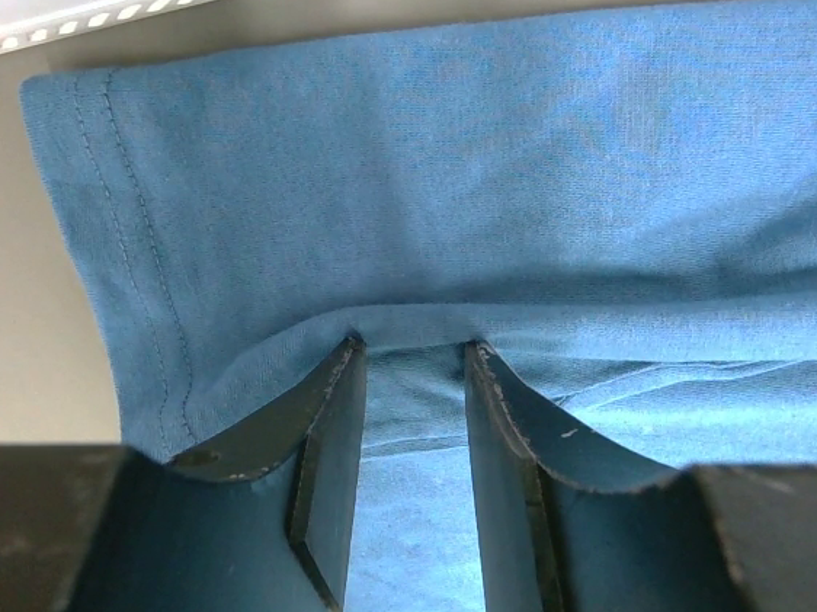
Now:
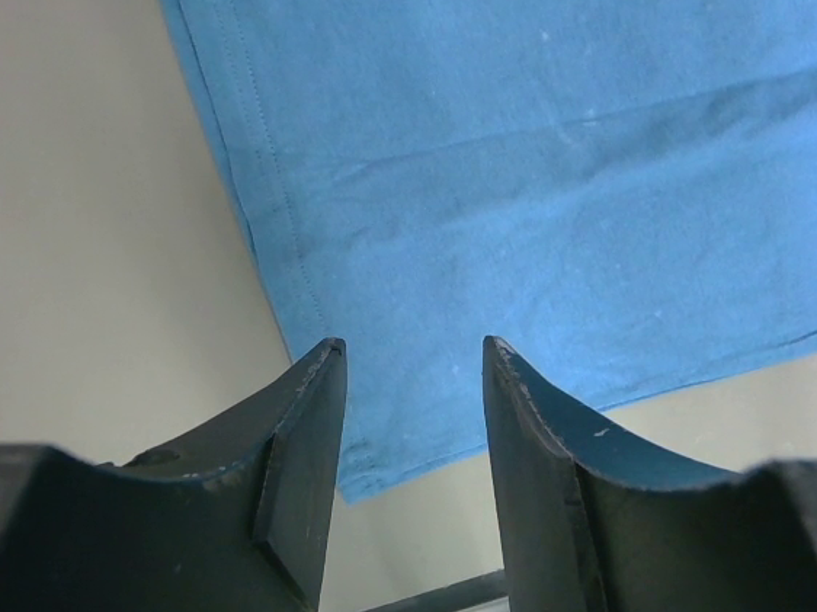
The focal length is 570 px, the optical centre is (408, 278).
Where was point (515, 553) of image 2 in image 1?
on the gripper
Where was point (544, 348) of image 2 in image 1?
out of view
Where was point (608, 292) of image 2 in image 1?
out of view
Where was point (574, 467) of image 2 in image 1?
on the gripper
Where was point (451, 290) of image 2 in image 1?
out of view
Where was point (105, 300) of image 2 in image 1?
out of view
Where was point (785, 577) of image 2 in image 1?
on the gripper
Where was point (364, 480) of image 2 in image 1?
out of view
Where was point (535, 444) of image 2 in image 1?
on the gripper
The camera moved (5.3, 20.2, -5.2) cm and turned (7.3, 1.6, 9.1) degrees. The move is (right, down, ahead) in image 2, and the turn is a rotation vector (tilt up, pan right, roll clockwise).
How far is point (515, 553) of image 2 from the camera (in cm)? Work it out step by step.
In image 1: it moves with the camera, so can't triangulate
Depth by eye: about 10.2 cm
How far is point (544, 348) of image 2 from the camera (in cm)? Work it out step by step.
In image 1: out of view, so can't triangulate
Depth by eye: about 26.6 cm
